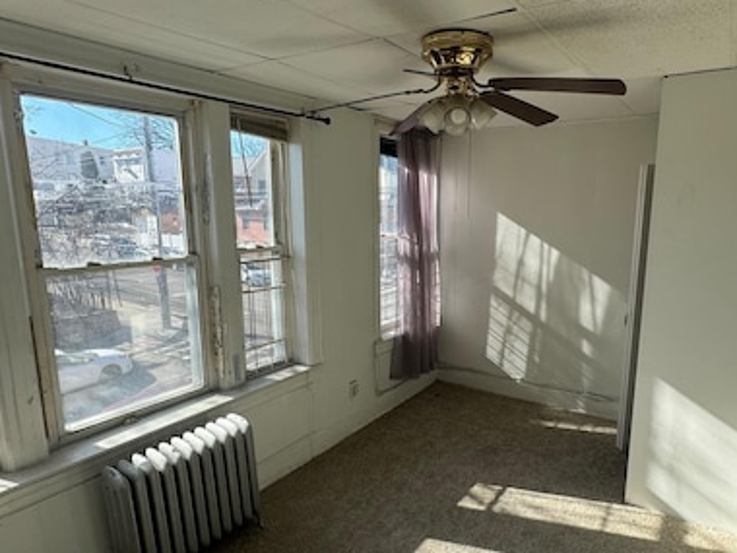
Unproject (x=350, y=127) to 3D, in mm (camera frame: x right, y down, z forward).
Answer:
(-101, -1008, 3538)

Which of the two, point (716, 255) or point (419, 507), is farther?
point (419, 507)

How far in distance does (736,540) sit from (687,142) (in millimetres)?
2015

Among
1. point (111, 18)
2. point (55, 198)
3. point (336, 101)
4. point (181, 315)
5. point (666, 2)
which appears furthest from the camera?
point (336, 101)

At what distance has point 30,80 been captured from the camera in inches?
84.8

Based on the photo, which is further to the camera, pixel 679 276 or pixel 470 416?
pixel 470 416

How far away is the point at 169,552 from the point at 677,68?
3169 mm

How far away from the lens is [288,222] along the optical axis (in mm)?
3299

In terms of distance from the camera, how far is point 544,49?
2034 millimetres

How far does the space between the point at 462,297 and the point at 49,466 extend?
10.9 ft

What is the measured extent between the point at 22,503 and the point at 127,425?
0.53 meters

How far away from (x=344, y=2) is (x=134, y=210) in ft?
4.79

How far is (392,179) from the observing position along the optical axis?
13.8 ft

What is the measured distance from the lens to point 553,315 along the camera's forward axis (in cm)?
412

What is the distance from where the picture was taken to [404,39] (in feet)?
6.47

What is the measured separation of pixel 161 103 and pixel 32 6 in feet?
2.53

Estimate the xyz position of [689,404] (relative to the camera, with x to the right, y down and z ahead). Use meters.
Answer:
(1.67, 0.66, 2.45)

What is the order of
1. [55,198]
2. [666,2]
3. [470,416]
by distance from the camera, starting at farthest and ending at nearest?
[470,416] → [55,198] → [666,2]

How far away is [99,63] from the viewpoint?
2.26 m

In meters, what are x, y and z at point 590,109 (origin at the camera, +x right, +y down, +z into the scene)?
(1.54, -1.14, 3.41)

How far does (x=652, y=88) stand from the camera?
107 inches

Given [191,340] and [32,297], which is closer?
[32,297]

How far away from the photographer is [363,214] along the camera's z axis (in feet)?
12.1
